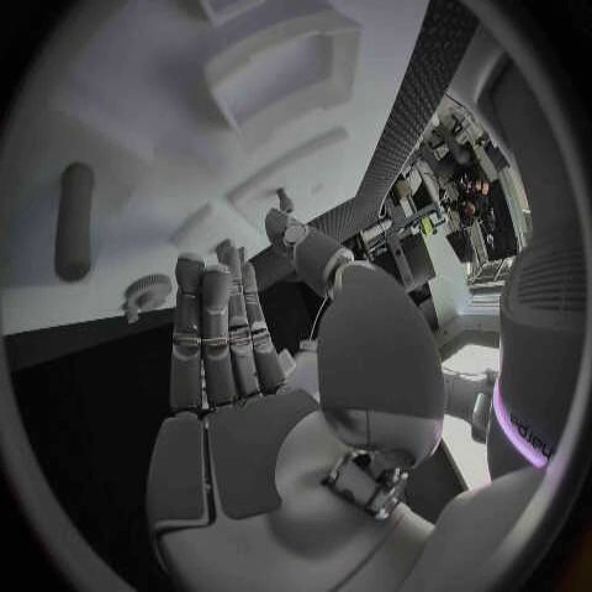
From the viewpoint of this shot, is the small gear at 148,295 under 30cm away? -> Yes
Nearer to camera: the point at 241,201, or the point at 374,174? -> The point at 241,201
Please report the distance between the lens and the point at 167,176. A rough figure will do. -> 7cm
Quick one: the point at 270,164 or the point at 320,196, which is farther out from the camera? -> The point at 320,196
